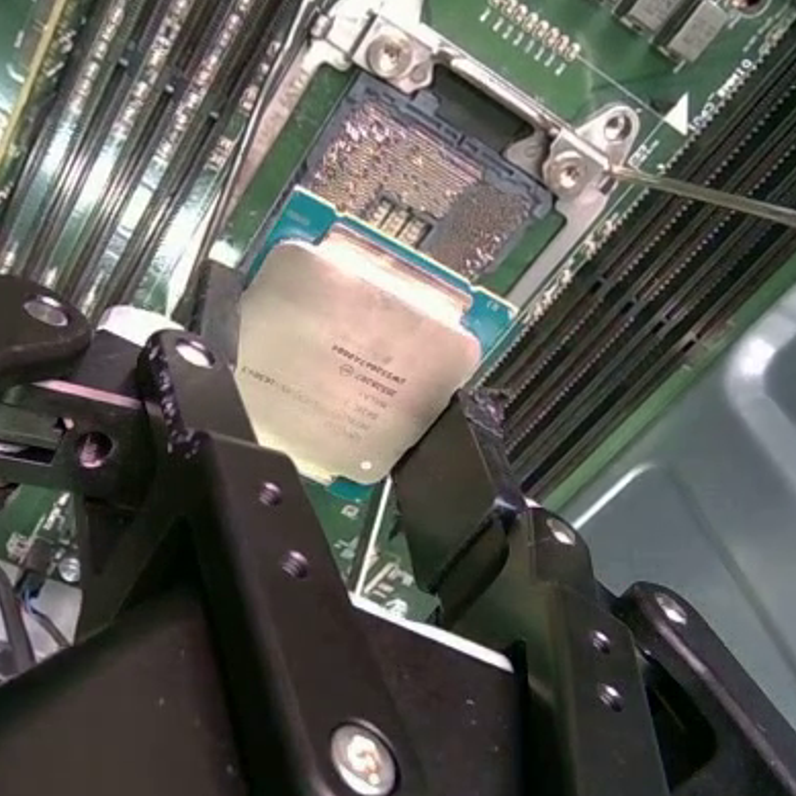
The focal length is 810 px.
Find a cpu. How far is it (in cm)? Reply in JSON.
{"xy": [359, 346], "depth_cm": 14.3}
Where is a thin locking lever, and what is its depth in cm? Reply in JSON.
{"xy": [774, 211], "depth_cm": 13.2}
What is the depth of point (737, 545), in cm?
17.8
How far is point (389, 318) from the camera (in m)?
0.14
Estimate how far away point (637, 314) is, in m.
0.20
